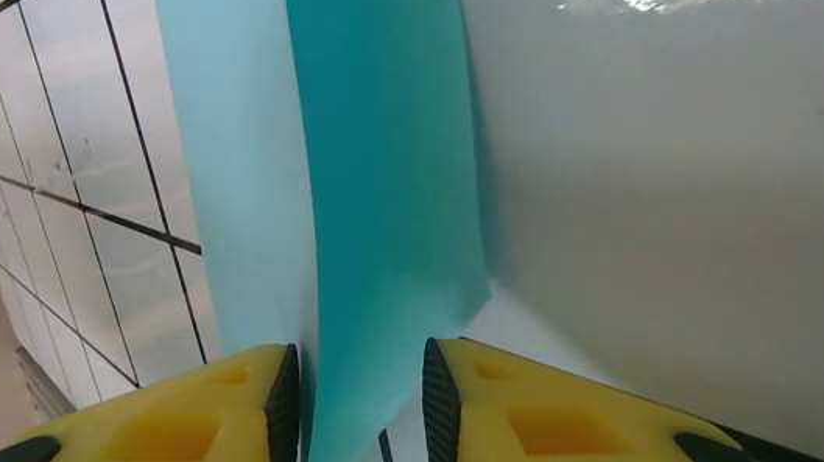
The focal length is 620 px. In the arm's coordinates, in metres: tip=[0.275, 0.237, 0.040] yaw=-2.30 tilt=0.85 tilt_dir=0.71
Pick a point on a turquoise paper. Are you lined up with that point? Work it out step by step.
Turquoise paper: pixel (354, 143)
Spot straight below the gripper: (362, 373)
Gap right in the image ≈ -0.004 m
Gap up in the image ≈ 0.036 m
Image right, in the arm's axes = (cos(yaw), sin(yaw)) = (cos(-2.30), sin(-2.30)) = (-0.666, -0.746)
Image up, in the arm's axes = (-sin(yaw), cos(yaw)) = (0.746, -0.666)
Move = gap right × image right + gap up × image up = -0.004 × (-0.666, -0.746) + 0.036 × (0.746, -0.666) = (0.030, -0.021) m
Goal = tip + move = (0.275, 0.237) + (0.030, -0.021) = (0.305, 0.216) m
Distance to move = √(0.030² + (-0.021)²) = 0.037 m
Lined up (within 0.02 m)? 0.037 ≥ 0.02, so no
